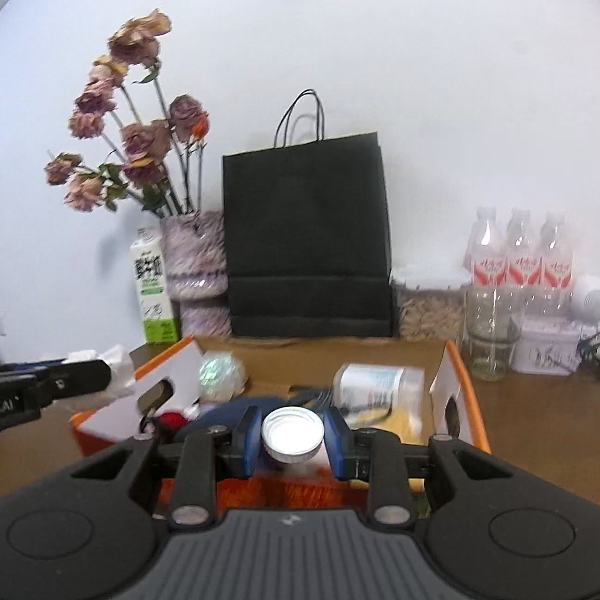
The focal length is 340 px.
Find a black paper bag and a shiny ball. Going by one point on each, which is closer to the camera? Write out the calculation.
Black paper bag: at (306, 231), depth ~ 48.5 cm
Shiny ball: at (221, 369), depth ~ 39.3 cm
Comparison: 39.3 < 48.5
Answer: shiny ball
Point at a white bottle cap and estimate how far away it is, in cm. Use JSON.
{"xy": [292, 436], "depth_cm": 12.6}
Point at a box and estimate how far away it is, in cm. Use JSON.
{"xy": [461, 369], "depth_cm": 29.1}
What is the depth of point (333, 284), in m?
0.492
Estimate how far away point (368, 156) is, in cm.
40.8
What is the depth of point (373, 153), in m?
0.404
